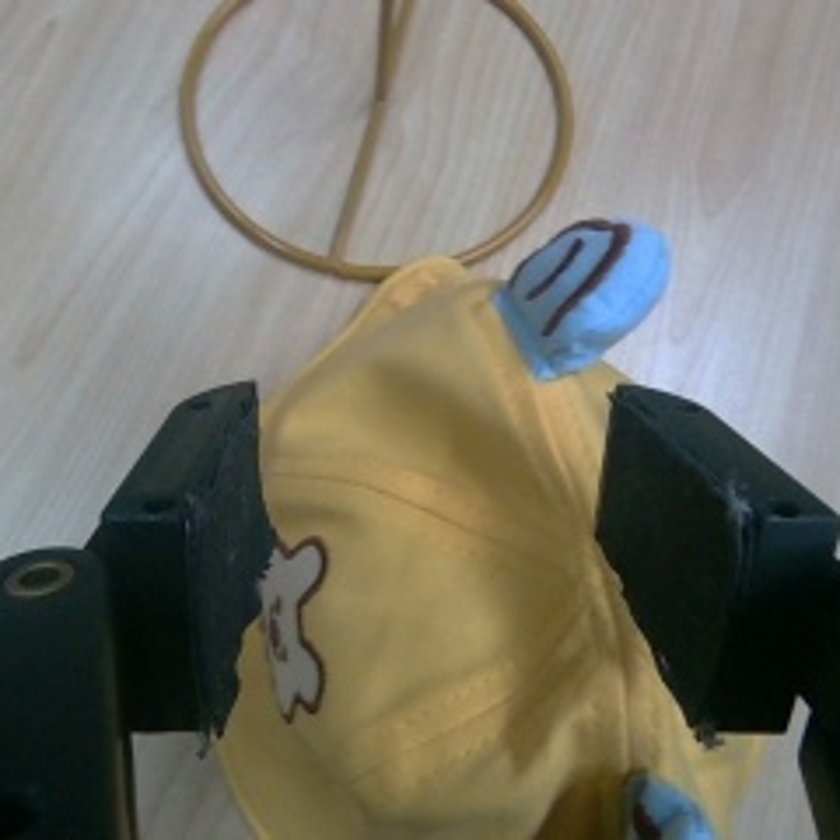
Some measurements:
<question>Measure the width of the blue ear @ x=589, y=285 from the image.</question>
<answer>Best guess: 36 millimeters.</answer>
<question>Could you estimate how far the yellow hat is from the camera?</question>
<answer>Close to 148 millimeters.</answer>
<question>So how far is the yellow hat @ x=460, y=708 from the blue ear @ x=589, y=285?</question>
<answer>Estimated: 88 millimeters.</answer>
